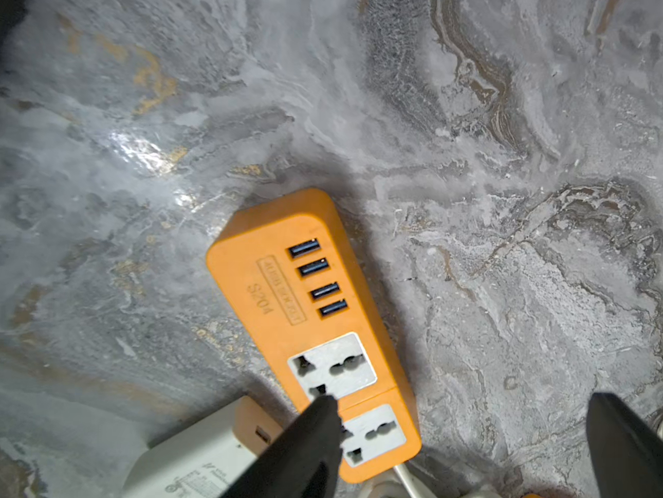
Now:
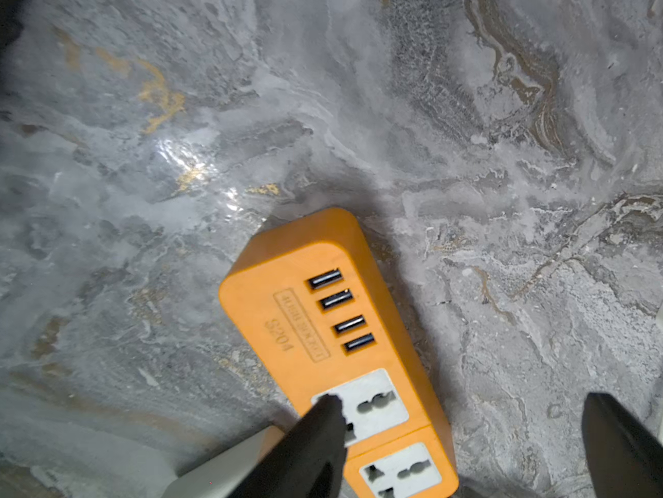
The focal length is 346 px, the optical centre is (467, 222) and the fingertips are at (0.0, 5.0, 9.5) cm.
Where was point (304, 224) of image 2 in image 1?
[284, 201]
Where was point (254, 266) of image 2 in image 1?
[239, 235]
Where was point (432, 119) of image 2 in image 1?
[401, 112]
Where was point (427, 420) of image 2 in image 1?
[394, 383]
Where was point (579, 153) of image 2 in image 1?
[529, 148]
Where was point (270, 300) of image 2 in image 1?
[253, 265]
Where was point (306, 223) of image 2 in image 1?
[286, 200]
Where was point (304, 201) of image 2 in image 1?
[284, 182]
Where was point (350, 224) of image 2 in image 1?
[327, 202]
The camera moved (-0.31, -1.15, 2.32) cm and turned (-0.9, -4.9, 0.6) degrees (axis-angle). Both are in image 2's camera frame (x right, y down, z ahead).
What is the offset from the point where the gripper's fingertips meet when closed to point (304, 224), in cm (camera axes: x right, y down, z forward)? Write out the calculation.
Match in image 1: (284, 201)
Lens distortion: small
With the camera's turn undone = (284, 201) rotated by (0.9, 4.9, -0.6) degrees = (320, 198)
Shift in y = 198 - 224 = -26 px
Pixels from centre = 198 - 222 = -24 px
Depth = (focal length · move down - pixels from centre · move ahead) / shift = (346 · (-1.15) - (-24) · 2.32) / (-26) = (-397.9 - (-55.68)) / (-26) = -342.22 / (-26) = 13.2 cm
Right of the camera = (x - centre x) · depth / focal length = (304 - 467) · 13.2 / 346 = -6.2 cm
Down from the camera = (y - centre y) · depth / focal length = (224 - 222) · 13.2 / 346 = 0.1 cm
Offset = (right, down, depth) - fingertips = (-6.2, 0.1, 13.2) - (0.0, 5.0, 9.5) = (-6.2, -4.9, 3.7) cm
Would closing now pinch that exact spot? no
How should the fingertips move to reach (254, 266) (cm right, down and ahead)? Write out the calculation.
Match in image 1: (239, 235)
Lens distortion: small
With the camera's turn undone = (239, 235) rotated by (0.9, 4.9, -0.6) degrees = (279, 231)
Shift in y = 231 - 266 = -35 px
Pixels from centre = 231 - 222 = 9 px
Depth = (focal length · move down - pixels from centre · move ahead) / shift = (346 · (-1.15) - 9 · 2.32) / (-35) = (-397.9 - 20.88) / (-35) = -418.78 / (-35) = 12.0 cm
Right of the camera = (x - centre x) · depth / focal length = (254 - 467) · 12.0 / 346 = -7.4 cm
Down from the camera = (y - centre y) · depth / focal length = (266 - 222) · 12.0 / 346 = 1.5 cm
Offset = (right, down, depth) - fingertips = (-7.4, 1.5, 12.0) - (0.0, 5.0, 9.5) = (-7.4, -3.5, 2.5) cm
Would closing now pinch that exact spot? no
